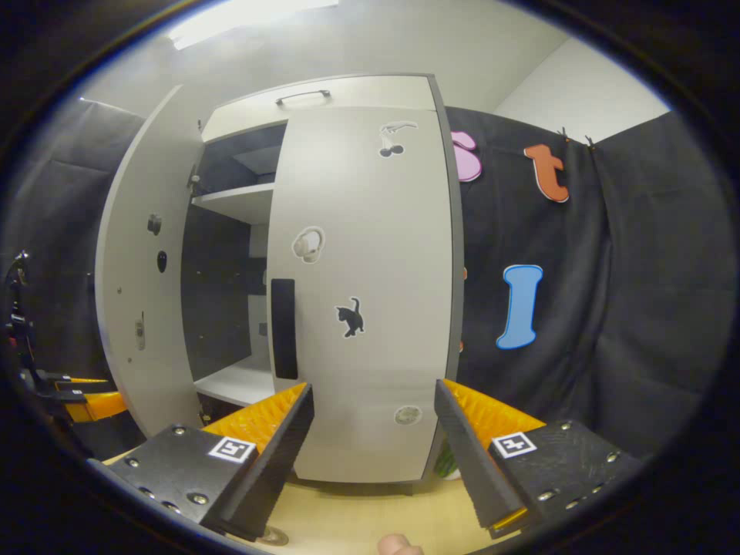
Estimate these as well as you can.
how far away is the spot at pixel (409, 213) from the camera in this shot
13.3 inches
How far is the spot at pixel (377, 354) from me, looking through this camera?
13.3 inches
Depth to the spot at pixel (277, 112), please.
14.2 inches
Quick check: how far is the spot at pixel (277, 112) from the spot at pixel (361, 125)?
7.3 inches
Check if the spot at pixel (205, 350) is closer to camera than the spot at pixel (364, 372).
no
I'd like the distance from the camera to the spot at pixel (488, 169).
27.1 inches
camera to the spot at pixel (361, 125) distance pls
13.5 inches
